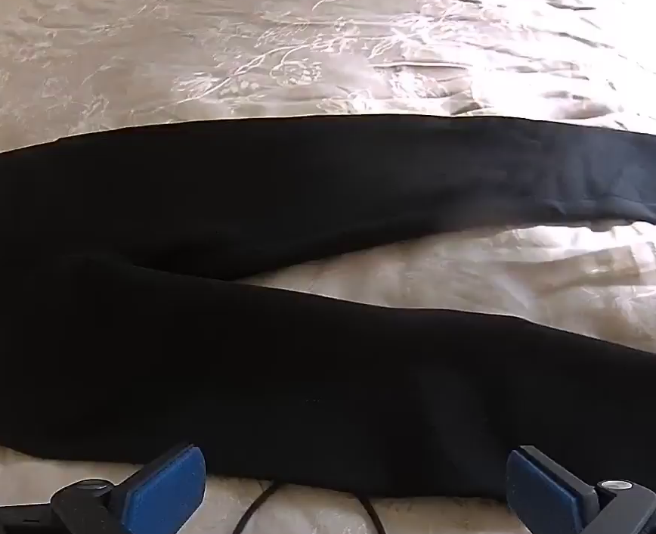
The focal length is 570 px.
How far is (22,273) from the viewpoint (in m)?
0.42

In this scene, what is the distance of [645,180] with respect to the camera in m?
0.43

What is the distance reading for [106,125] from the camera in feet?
1.76

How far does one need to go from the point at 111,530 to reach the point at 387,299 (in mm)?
314

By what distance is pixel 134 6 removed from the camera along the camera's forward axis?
72.7 centimetres

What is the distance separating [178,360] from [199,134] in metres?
0.23

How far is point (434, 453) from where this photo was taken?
303mm

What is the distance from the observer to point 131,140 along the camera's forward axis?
49.3 centimetres

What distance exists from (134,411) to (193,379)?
4.5 cm

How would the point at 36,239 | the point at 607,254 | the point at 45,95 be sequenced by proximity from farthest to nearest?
the point at 45,95 → the point at 36,239 → the point at 607,254

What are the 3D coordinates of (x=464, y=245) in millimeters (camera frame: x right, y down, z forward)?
(99, -17, 399)

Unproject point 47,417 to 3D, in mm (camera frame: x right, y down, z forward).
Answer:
(-192, 97, 335)

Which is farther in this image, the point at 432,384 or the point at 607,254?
the point at 607,254

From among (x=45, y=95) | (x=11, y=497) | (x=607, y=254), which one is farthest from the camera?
(x=45, y=95)

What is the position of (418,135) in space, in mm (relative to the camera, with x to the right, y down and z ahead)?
(77, -115, 470)

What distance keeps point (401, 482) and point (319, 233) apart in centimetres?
19.4

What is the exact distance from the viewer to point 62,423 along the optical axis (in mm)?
331

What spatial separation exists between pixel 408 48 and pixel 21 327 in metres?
0.46

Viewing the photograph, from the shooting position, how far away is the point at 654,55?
1.802ft

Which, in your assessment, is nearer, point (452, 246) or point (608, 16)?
point (452, 246)

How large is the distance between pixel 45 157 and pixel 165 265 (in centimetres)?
21.8

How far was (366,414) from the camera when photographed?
323 millimetres

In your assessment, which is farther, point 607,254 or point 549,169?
point 549,169
